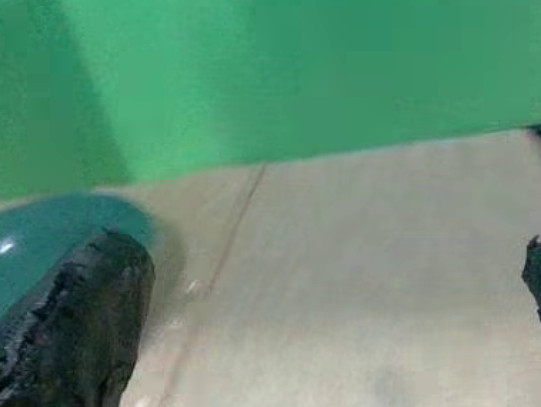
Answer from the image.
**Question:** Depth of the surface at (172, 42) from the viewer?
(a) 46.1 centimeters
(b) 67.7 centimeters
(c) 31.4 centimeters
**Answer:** a

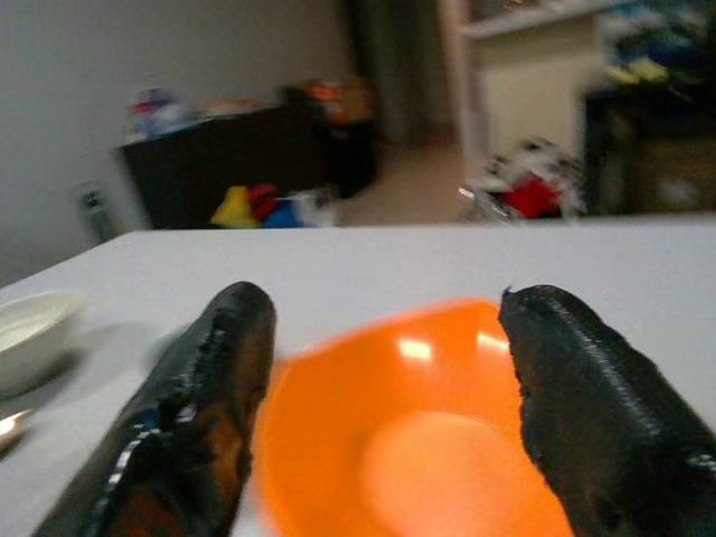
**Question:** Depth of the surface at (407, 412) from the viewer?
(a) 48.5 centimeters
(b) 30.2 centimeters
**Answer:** b

